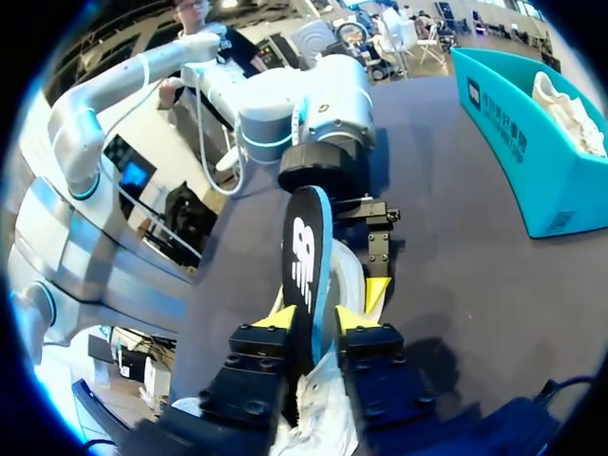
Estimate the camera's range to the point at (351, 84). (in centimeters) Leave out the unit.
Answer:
21.9
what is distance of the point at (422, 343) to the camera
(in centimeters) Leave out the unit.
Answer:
16.5
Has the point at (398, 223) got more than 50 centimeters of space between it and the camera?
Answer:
No.
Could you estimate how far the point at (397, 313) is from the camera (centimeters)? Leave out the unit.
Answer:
19.5
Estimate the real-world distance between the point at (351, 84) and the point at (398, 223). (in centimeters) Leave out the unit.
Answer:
20.6
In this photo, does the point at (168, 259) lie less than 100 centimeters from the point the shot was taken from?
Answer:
Yes.
